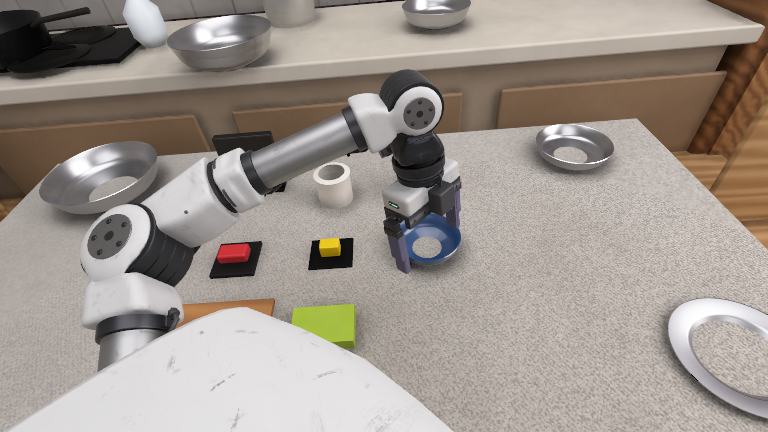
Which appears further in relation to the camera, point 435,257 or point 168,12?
point 168,12

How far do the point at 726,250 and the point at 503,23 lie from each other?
983mm

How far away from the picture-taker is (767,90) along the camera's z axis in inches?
53.69

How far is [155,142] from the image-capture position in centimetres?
147.5

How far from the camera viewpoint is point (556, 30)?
4.316 feet

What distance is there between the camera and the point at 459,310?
0.783 meters

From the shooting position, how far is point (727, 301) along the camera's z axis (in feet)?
2.435

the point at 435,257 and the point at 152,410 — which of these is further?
the point at 435,257

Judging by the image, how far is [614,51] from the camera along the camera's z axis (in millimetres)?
1272

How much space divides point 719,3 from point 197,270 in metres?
1.857

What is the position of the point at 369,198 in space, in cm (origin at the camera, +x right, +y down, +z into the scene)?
(-3.8, -4.6, 105.3)

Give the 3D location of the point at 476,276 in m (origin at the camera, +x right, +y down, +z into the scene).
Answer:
(0.195, 0.128, 0.841)

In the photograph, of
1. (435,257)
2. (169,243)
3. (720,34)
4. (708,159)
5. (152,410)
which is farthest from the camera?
(708,159)

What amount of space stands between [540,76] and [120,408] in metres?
1.488

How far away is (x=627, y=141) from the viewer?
115.7 cm

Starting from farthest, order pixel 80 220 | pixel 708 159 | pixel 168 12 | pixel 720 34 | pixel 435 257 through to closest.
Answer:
pixel 168 12 > pixel 708 159 > pixel 720 34 > pixel 80 220 > pixel 435 257

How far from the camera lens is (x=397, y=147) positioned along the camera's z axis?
1.626ft

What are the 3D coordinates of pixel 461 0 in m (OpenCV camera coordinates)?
(0.279, -0.777, 1.435)

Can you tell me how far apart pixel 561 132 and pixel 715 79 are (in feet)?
2.255

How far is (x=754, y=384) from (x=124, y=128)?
182.1cm

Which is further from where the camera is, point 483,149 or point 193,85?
point 193,85

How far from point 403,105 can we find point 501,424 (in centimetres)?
51.4

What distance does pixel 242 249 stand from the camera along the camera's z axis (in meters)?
0.897
